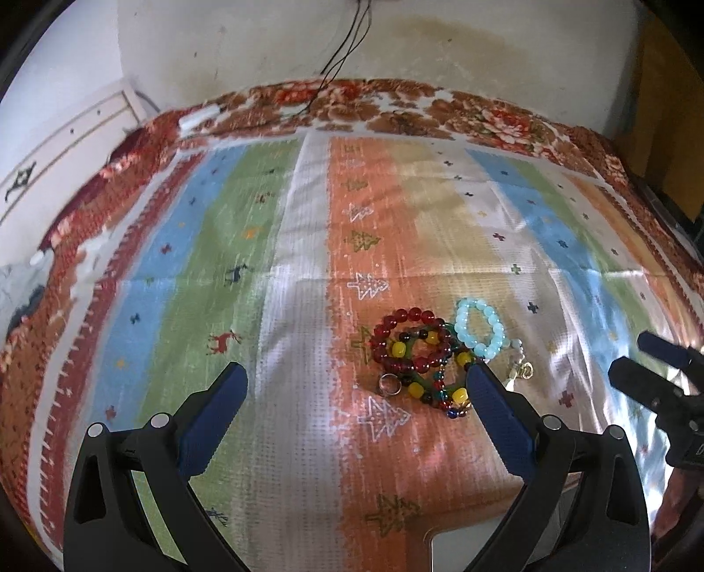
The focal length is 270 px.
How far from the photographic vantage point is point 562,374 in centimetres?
21.5

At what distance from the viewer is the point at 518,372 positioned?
0.222 m

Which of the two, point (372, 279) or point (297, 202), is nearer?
point (372, 279)

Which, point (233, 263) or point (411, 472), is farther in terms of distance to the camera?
point (233, 263)

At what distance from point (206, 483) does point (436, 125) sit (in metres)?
0.836

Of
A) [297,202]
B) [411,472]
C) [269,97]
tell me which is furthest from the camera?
[269,97]

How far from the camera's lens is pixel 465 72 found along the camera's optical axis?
65.4cm

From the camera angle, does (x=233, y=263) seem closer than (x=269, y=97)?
Yes

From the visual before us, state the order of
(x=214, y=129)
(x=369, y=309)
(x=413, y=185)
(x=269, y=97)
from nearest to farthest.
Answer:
(x=369, y=309)
(x=413, y=185)
(x=214, y=129)
(x=269, y=97)

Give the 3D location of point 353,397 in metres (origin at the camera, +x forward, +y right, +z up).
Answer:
(0.208, -0.003, -0.087)

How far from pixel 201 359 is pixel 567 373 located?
1.214ft

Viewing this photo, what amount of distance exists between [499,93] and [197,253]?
1.070 m

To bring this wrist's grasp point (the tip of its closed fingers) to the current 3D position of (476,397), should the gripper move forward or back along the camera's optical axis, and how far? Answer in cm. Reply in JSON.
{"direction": "back", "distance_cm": 3.2}

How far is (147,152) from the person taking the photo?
0.530 meters

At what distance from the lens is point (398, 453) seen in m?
0.179

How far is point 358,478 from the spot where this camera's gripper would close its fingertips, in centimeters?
11.0

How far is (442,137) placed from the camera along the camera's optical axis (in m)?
0.582

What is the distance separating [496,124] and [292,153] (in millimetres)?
642

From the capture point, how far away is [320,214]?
0.357 m

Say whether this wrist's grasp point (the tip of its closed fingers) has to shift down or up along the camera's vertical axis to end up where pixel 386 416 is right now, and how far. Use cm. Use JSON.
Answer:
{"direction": "down", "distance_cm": 6.7}

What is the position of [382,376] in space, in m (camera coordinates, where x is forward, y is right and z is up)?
(0.222, 0.022, -0.074)

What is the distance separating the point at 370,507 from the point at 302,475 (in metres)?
0.056

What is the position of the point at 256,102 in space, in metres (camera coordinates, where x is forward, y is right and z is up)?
(0.662, -0.318, 0.596)

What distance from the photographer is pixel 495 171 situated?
484mm

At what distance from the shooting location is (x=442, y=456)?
176 millimetres

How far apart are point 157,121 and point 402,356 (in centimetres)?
103.2

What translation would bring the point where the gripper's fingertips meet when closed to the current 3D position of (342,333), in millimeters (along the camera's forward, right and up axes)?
(116, -13, -5)
